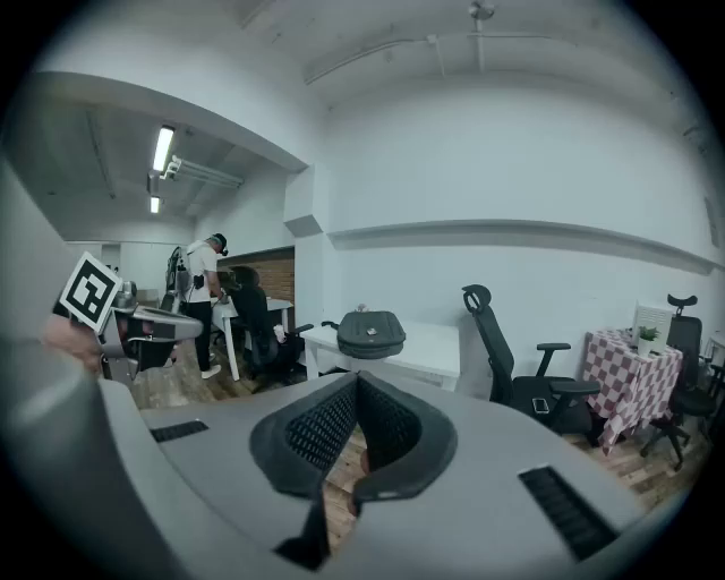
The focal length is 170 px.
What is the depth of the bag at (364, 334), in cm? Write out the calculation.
Physical span ≈ 31.3 cm
Endpoints: (338, 336), (405, 333)
Span in pixels = sqrt((405 - 338)^2 + (336 - 333)^2) = 67 px
Depth = focal length * physical span / span in pixels = 170 * 31.3 / 67 = 79.4 cm
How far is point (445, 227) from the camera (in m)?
1.202
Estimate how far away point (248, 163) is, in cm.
230.6
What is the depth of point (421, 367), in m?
0.582
